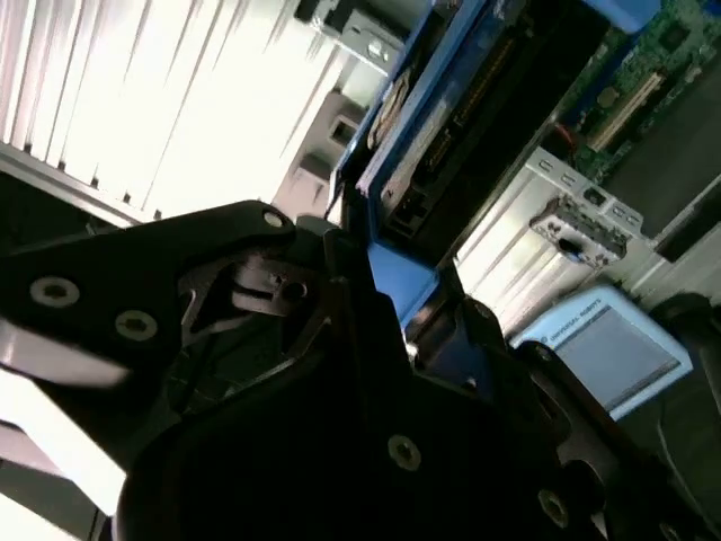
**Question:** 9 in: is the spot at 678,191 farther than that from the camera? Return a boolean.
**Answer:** True

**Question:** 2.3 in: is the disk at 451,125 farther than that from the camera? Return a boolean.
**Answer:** True

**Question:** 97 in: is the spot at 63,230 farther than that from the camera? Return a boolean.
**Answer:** False

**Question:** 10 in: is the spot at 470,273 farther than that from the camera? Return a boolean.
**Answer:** True

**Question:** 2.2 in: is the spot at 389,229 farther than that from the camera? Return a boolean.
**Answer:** True

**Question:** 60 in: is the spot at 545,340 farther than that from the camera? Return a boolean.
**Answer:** False

